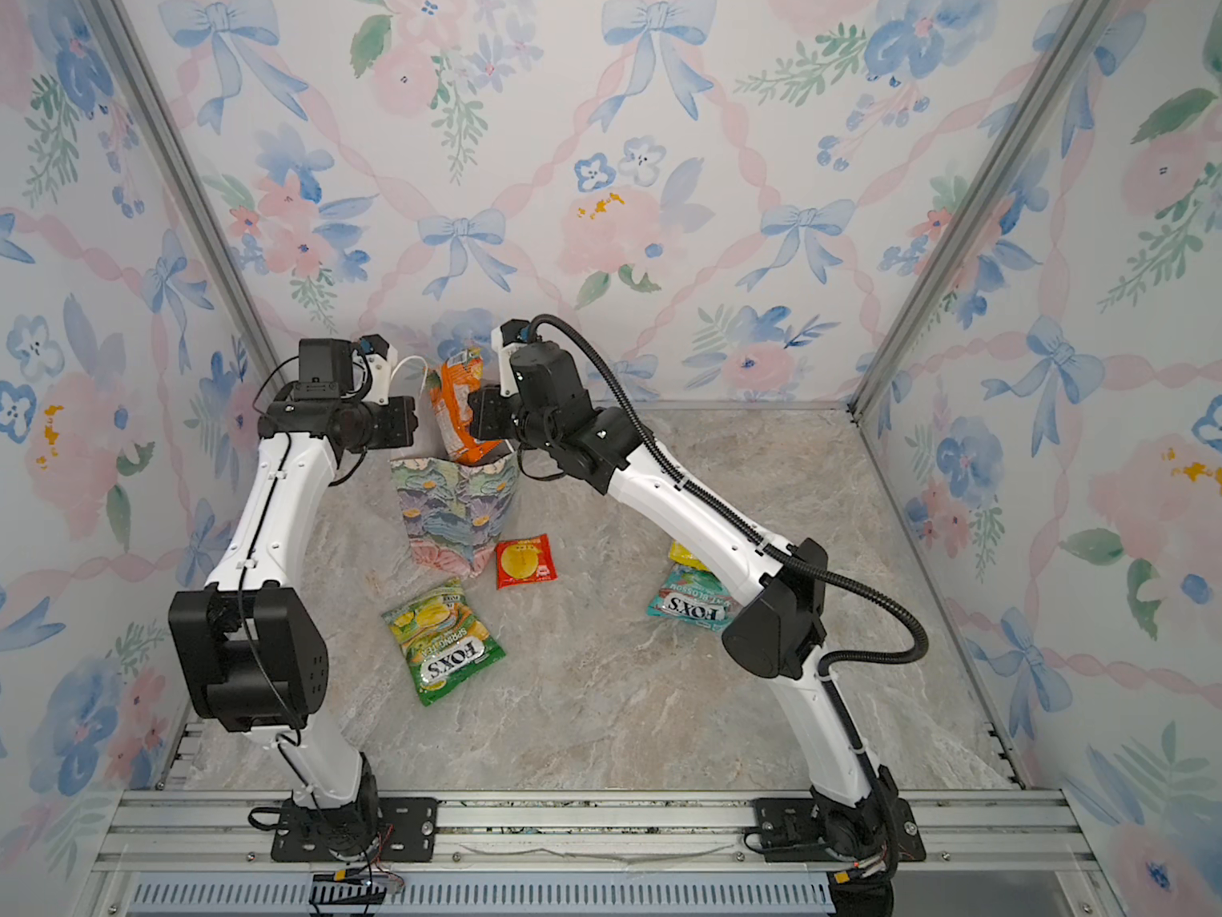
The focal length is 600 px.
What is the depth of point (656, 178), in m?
0.92
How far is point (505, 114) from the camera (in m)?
0.85
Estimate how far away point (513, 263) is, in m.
1.03
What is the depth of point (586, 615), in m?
0.95
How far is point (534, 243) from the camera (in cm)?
100.1
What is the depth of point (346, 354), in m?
0.69
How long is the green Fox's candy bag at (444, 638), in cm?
16.5
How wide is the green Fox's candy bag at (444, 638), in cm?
11.8
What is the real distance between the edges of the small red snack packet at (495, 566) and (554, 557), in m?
0.10
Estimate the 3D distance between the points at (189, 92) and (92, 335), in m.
0.37
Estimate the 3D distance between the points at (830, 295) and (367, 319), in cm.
84.4
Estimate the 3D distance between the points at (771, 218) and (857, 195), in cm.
12.9
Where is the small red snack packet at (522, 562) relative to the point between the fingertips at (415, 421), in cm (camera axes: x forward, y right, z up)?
11.5, 15.3, -22.4
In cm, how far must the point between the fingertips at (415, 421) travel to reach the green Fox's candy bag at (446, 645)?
33.2
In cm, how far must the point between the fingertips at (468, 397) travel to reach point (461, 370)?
3.9
